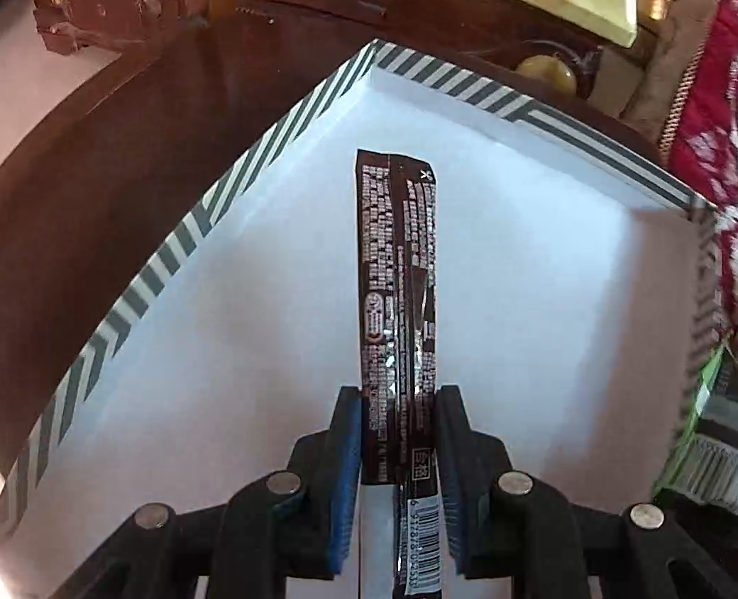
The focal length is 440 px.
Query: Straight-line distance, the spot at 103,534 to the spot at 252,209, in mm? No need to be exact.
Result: ~160mm.
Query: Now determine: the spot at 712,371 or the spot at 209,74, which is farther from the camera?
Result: The spot at 209,74.
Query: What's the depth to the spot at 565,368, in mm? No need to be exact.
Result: ~179mm.
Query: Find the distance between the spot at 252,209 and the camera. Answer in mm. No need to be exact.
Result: ~198mm.
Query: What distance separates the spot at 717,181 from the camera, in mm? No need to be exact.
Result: ~269mm.
